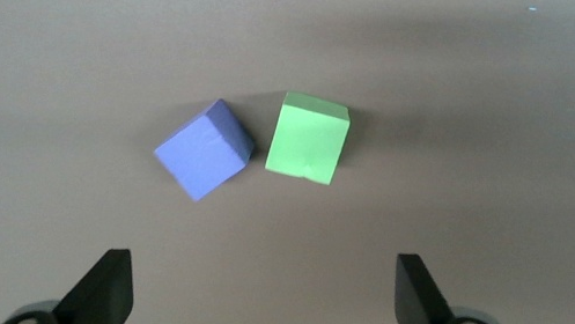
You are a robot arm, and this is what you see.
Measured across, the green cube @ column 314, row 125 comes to 60 mm.
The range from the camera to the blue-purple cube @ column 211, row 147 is 392 mm.
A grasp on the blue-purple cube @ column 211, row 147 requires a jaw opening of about 78 mm.
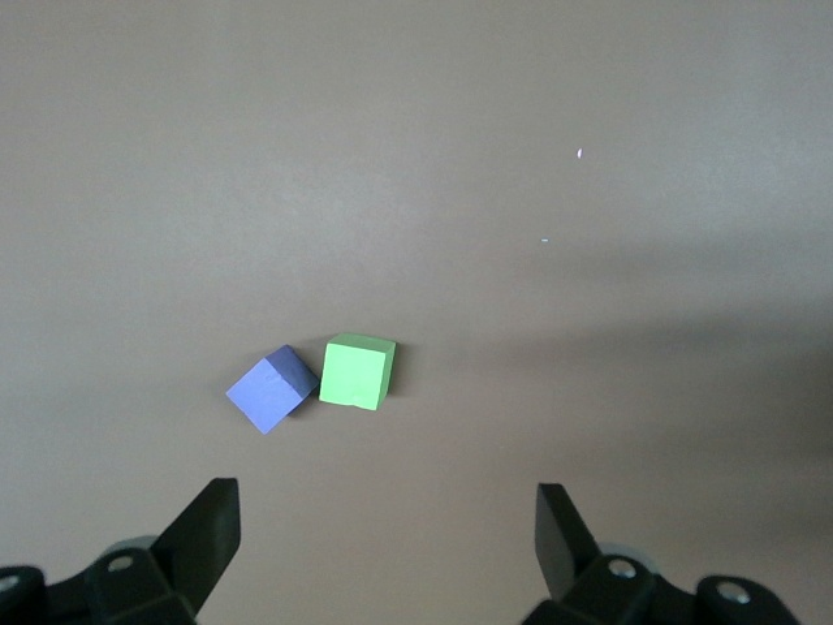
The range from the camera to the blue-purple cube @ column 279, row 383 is 510 mm.
